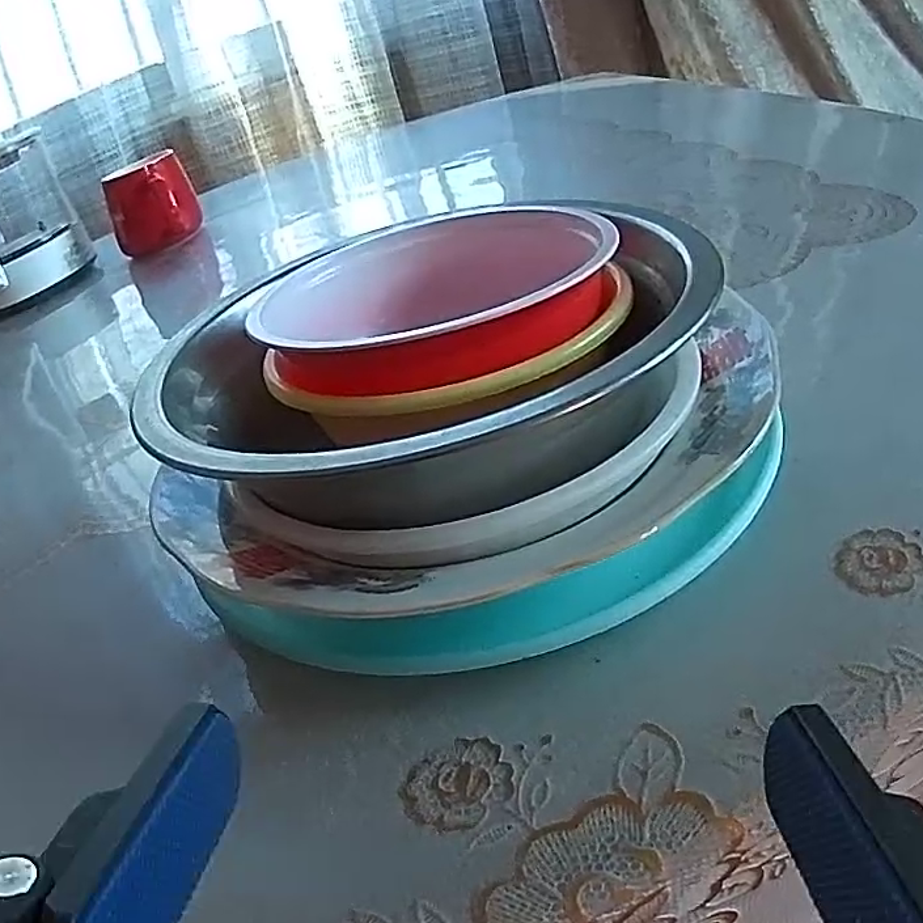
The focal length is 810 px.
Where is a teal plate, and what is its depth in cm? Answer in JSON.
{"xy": [564, 610], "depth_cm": 18.6}
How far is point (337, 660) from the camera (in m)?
0.199
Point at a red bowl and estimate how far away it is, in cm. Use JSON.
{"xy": [454, 356], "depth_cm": 20.0}
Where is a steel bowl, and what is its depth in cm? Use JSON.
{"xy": [207, 415], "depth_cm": 23.3}
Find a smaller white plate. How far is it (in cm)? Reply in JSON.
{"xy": [491, 533], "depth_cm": 18.9}
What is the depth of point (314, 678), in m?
0.218
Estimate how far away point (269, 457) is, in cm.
18.4
